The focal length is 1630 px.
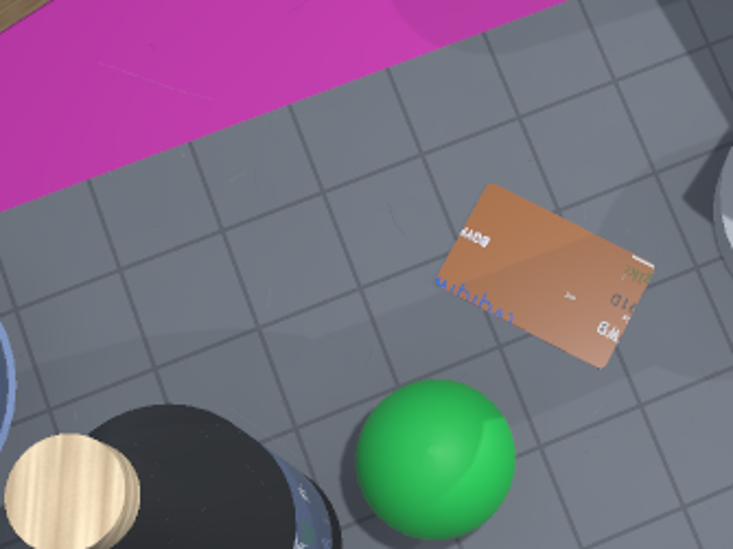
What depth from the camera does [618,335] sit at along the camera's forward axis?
72.5 cm

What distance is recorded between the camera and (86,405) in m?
0.74

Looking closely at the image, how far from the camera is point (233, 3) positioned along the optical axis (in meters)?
0.78

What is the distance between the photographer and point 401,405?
2.202ft

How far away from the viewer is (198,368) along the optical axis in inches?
29.17

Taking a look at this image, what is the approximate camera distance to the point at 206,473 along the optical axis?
508 millimetres

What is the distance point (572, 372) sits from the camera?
0.72m

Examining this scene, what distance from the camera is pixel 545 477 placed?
71.6 cm

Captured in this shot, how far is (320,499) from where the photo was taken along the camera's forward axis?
674 millimetres
